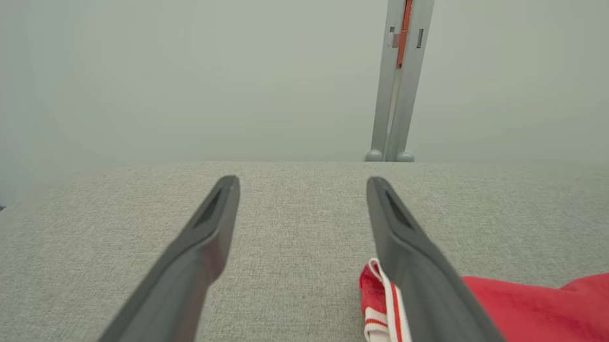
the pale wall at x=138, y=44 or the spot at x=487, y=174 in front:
the spot at x=487, y=174
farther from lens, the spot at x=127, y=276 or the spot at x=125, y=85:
the spot at x=125, y=85
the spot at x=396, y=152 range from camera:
734 mm
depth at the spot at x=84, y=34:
598 mm
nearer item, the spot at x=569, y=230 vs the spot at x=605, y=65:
the spot at x=569, y=230
